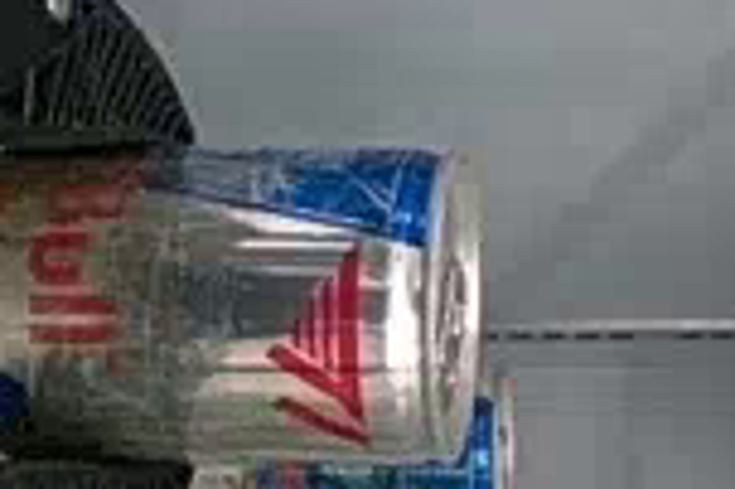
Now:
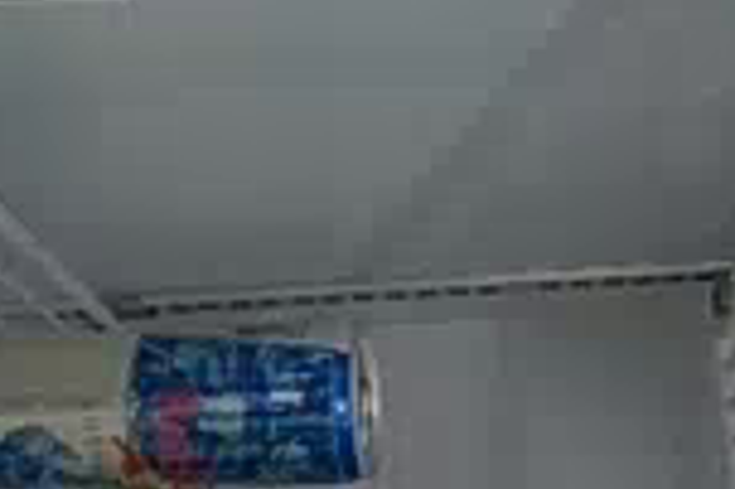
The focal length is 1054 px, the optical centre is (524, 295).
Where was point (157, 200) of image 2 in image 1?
hidden
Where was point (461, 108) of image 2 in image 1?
[625, 132]
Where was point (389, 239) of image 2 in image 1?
[522, 275]
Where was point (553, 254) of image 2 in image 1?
[697, 300]
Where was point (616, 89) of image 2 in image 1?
out of view
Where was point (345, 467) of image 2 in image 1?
out of view
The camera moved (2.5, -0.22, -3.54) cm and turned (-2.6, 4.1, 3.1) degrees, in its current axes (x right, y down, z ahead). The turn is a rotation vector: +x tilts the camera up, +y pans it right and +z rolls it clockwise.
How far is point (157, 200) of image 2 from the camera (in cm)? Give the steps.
Same point in image 1: hidden, so can't triangulate
Estimated depth ≈ 38.8 cm
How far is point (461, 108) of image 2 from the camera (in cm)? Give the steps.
Same point in image 1: (625, 132)
Lens distortion: small
Corrected for the turn = (625, 132) rotated by (2.6, -4.1, -3.1) degrees = (540, 80)
Disparity in x = 540 - 461 = 79 px
Pixels from centre = 540 - 524 = 16 px
Depth = (focal length * move right - pixels from centre * move ahead) / disparity = (1054 * 2.5 - 16 * (-3.54)) / 79 = (2635 - (-56.64)) / 79 = 2691.64 / 79 = 34.1 cm
